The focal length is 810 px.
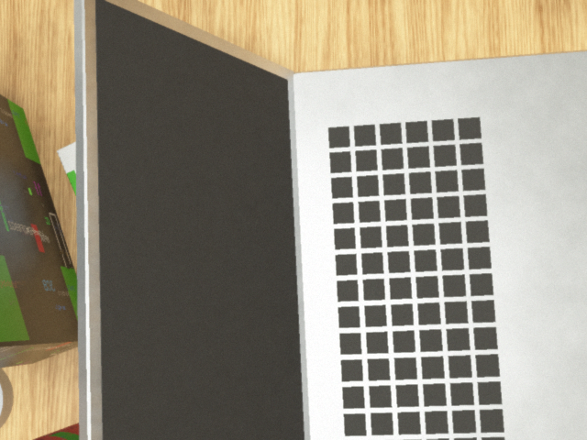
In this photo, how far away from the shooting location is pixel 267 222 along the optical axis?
22.09 inches

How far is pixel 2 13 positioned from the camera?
653mm

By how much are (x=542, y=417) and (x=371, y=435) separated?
119 millimetres

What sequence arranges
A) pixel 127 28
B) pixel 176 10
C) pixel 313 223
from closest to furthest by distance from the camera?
pixel 127 28, pixel 313 223, pixel 176 10

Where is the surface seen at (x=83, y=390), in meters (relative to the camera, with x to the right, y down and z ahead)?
(-0.106, 0.086, 0.405)

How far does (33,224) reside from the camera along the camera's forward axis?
1.863ft

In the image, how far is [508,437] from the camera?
0.571m

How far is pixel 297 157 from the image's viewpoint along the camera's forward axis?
0.607 metres

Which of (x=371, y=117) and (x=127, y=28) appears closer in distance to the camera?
(x=127, y=28)

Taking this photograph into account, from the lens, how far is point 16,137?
23.54 inches

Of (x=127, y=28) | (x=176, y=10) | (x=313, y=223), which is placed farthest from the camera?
(x=176, y=10)

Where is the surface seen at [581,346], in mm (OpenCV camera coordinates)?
(200, 88, 575)

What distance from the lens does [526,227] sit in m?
0.588

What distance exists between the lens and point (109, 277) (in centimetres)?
42.3

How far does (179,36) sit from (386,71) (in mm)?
179

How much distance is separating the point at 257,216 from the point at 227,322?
0.081 m

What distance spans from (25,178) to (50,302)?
0.327 ft

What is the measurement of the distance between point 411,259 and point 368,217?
4.3cm

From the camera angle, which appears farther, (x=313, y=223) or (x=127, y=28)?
(x=313, y=223)

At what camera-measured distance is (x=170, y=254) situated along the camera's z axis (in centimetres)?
46.8

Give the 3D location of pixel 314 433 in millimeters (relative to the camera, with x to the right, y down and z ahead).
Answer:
(15, 152, 582)

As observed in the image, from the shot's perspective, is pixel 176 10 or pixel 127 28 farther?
pixel 176 10

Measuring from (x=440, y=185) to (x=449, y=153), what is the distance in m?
0.025
